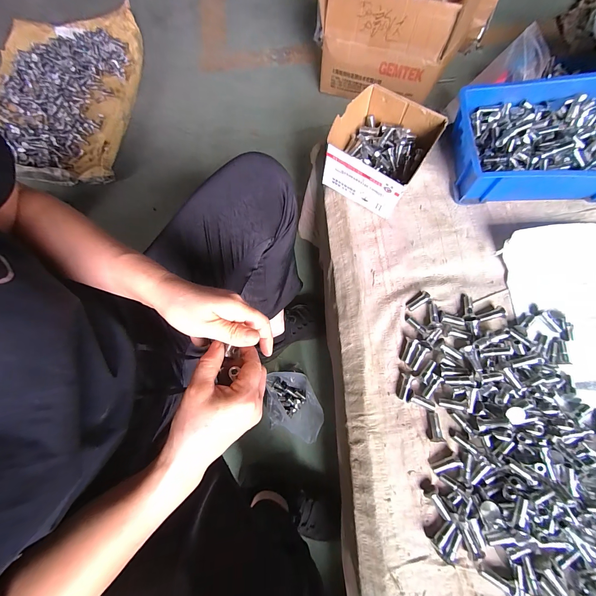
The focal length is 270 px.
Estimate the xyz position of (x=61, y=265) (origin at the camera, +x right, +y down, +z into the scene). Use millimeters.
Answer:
(-237, -33, 275)

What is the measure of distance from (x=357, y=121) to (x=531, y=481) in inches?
22.25

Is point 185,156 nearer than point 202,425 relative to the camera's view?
No

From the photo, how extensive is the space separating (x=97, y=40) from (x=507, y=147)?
1.47 meters

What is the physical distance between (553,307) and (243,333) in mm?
457

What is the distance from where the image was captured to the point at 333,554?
0.59 metres

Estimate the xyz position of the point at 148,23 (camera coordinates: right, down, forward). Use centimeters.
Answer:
(-60.4, -110.7, 110.7)

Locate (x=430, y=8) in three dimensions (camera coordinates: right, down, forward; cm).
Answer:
(34.5, -75.0, 71.1)

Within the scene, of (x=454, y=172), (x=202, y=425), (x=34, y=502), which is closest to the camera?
(x=34, y=502)

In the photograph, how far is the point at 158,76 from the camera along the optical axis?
100.5cm

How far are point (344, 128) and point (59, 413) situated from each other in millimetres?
503

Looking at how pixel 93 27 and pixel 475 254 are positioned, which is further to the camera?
pixel 93 27

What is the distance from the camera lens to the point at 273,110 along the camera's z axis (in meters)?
0.96

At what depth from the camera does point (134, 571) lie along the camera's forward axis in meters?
0.26

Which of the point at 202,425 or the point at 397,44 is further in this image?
the point at 397,44

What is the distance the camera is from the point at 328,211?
0.48m

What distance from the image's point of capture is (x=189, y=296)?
0.26 m

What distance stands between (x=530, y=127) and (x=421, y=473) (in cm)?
54.4

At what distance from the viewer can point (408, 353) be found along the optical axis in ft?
1.26

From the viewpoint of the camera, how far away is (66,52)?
41.07 inches

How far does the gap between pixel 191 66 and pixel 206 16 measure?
357mm

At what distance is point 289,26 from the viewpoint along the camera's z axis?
1142 millimetres

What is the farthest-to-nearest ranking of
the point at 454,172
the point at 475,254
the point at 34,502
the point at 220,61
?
the point at 220,61 → the point at 454,172 → the point at 475,254 → the point at 34,502
